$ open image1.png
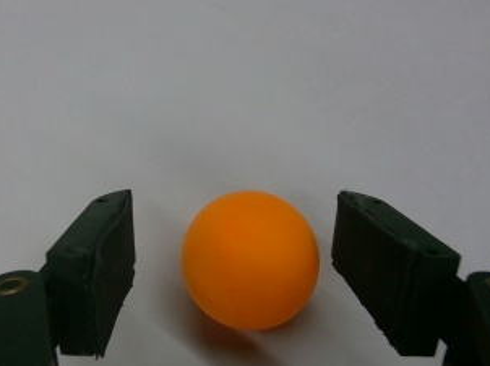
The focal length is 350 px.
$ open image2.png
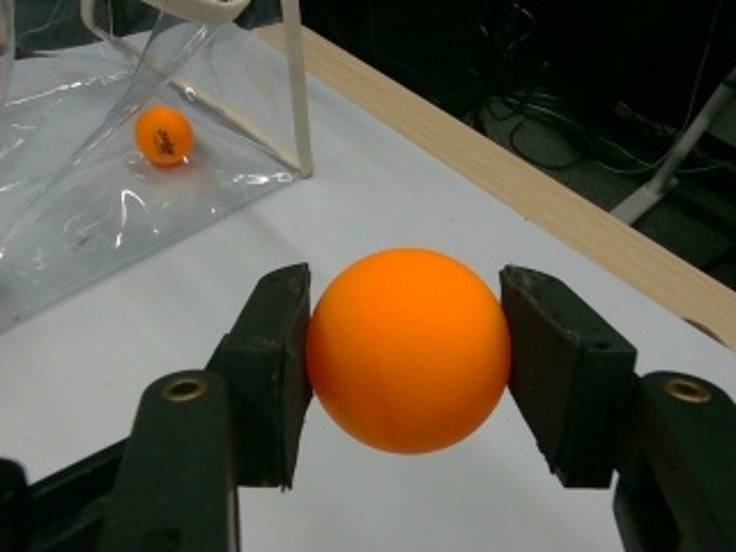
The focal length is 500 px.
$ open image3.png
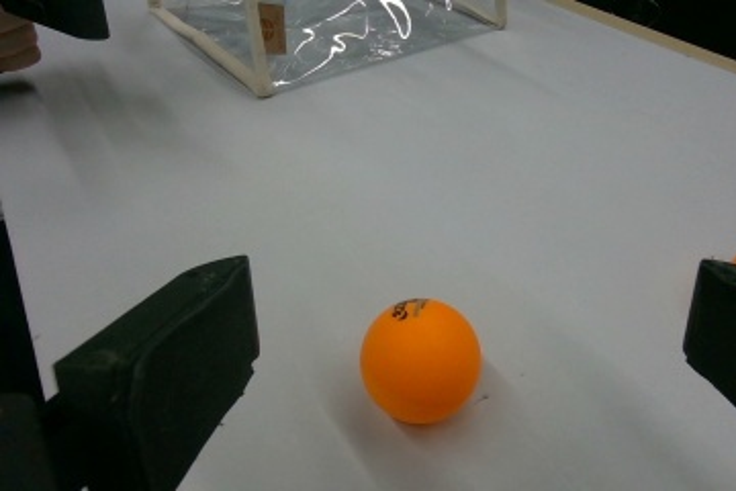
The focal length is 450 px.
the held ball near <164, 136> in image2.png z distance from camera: 343mm.
